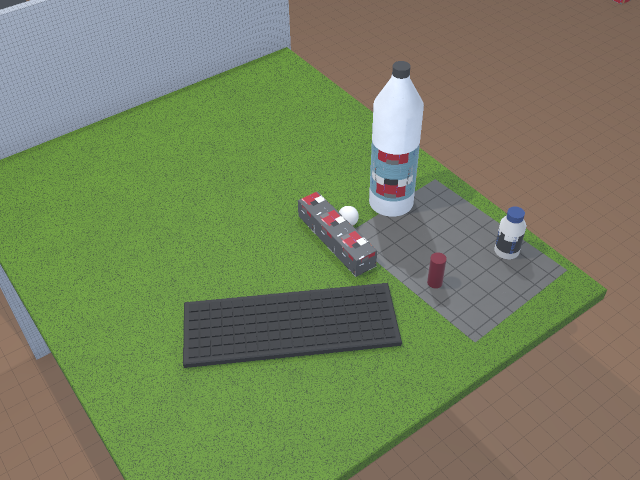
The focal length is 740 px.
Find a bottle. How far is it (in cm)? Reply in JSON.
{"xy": [511, 233], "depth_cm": 130.5}
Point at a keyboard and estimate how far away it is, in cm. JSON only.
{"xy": [289, 325], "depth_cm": 123.3}
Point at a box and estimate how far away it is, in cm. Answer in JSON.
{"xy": [337, 234], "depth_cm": 134.2}
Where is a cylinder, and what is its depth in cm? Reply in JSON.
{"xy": [436, 270], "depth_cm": 127.2}
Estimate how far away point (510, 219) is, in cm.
129.6
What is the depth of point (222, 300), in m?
1.28
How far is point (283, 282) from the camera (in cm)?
132.1
